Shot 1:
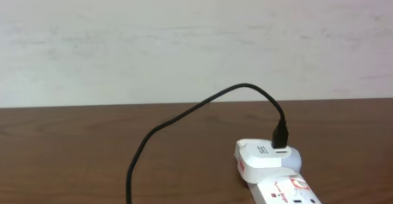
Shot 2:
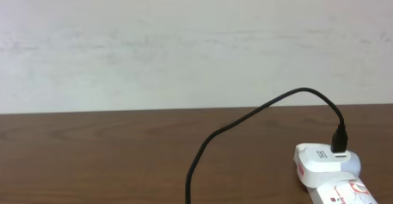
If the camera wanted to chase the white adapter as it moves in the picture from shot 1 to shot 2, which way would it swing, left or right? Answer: right
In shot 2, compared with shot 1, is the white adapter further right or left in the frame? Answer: right
